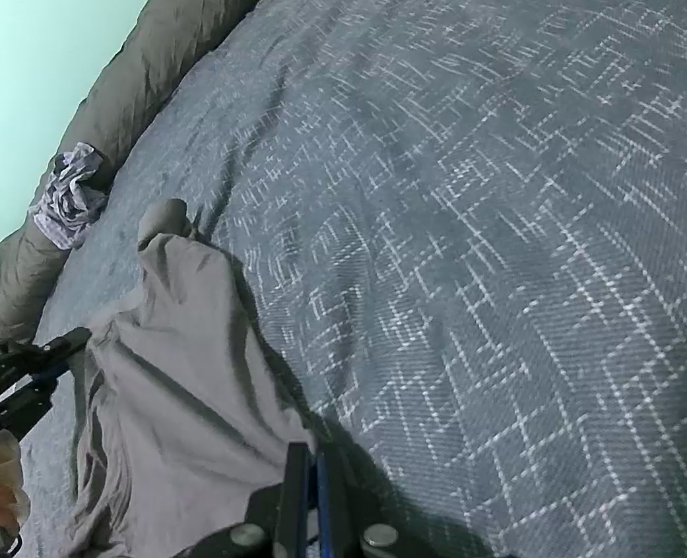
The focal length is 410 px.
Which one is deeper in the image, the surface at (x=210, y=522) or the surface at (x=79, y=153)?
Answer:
the surface at (x=79, y=153)
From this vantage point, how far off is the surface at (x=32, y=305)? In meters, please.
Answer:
0.877 metres
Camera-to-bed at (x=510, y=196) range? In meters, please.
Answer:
0.111 metres
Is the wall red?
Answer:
No, it's pale green.
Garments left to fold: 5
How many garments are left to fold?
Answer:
5 garments
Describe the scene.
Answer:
A grey garment lies on a blue-grey patterned fabric surface, with dark gripper jaws around it. A crumpled, light purplish cloth sits farther back against a long grey cushion-like shape. A pale green wall is visible in the upper left.
